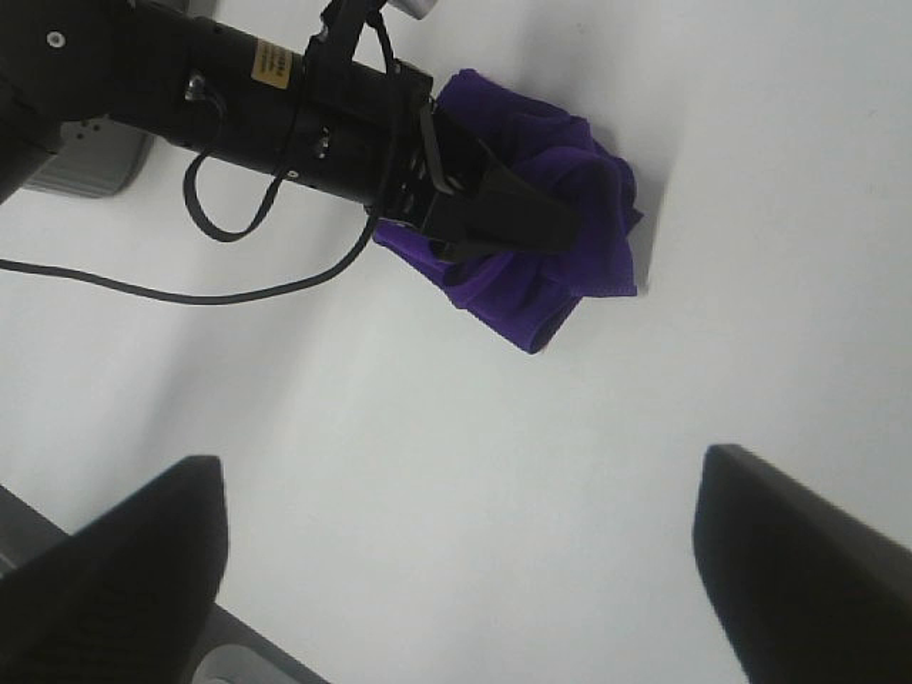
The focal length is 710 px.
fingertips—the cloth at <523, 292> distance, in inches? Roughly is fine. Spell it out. Eleven inches.
